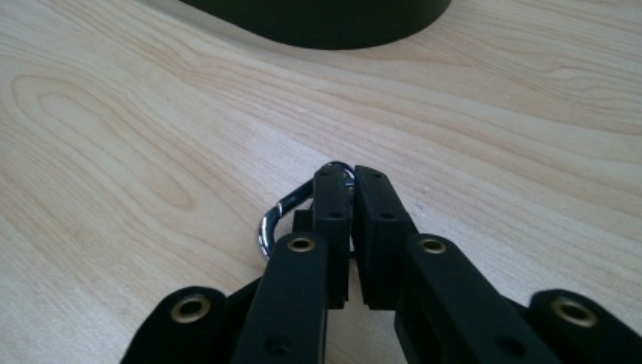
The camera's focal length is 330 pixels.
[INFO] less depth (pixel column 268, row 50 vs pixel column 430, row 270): pixel column 430, row 270
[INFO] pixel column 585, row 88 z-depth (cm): 15.6
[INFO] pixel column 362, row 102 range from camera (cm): 15.2
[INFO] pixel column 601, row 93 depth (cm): 15.4
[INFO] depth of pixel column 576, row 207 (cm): 12.4
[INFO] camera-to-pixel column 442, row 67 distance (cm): 16.3
